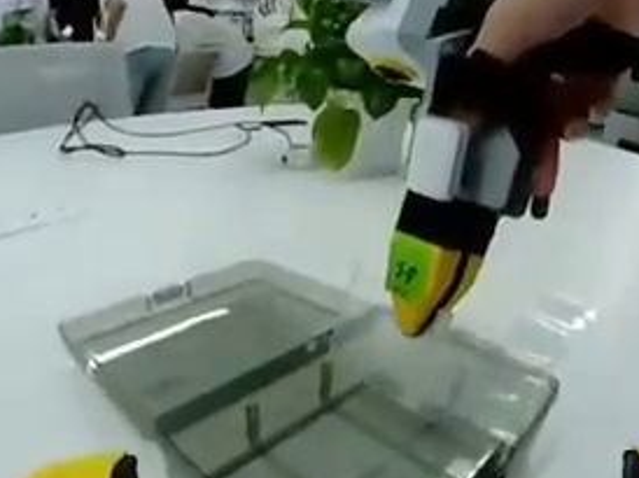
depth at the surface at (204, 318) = 29.9 centimetres
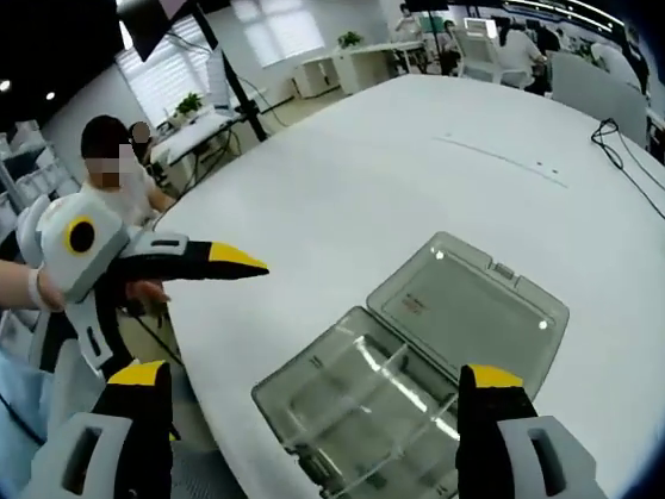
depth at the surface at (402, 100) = 65.0 centimetres
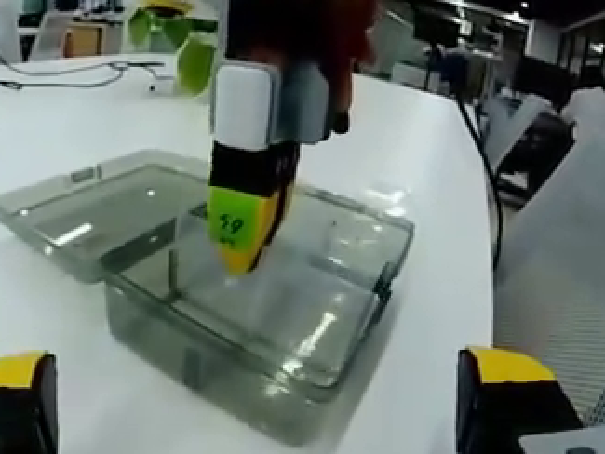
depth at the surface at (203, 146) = 45.6 centimetres
